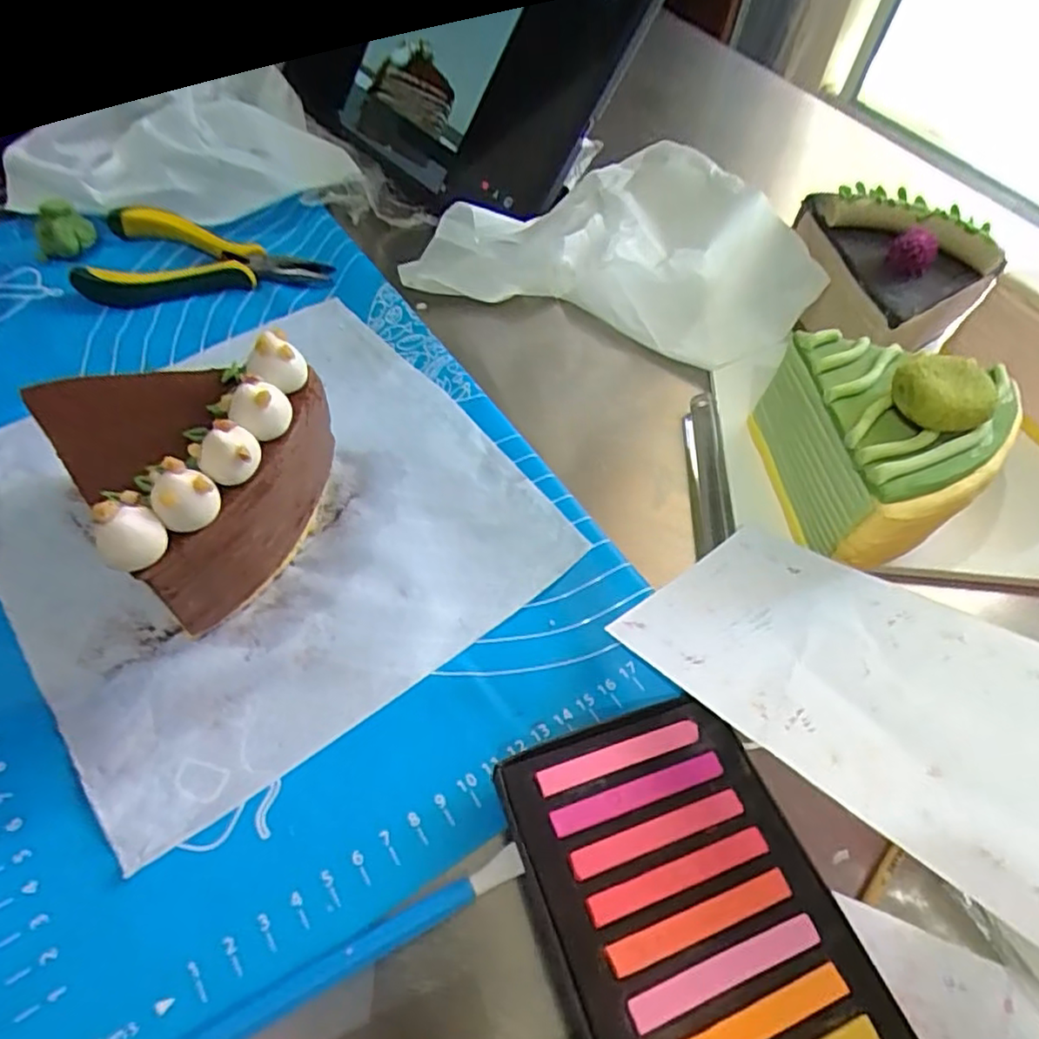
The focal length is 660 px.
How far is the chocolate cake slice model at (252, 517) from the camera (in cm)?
23.7
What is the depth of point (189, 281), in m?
0.334
